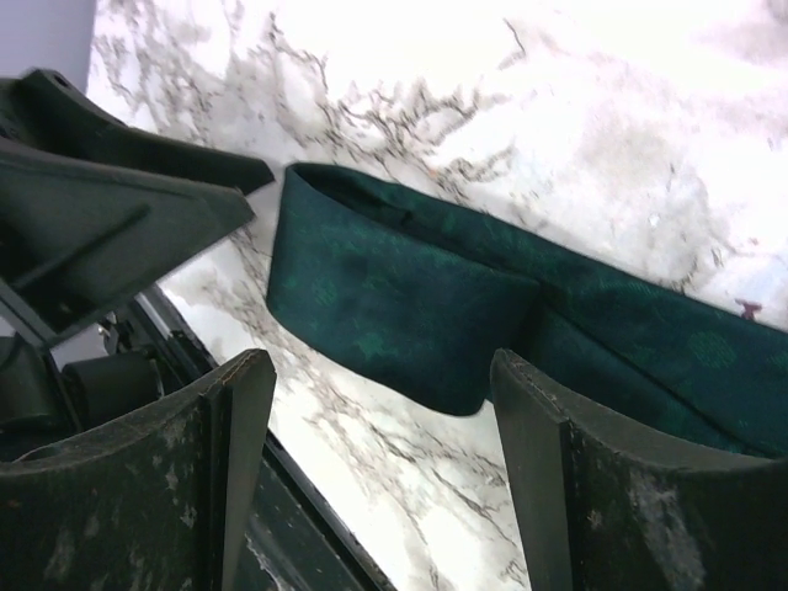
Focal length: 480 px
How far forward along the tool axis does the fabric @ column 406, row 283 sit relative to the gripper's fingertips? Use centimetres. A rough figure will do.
3
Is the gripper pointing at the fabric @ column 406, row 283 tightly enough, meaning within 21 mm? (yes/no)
yes
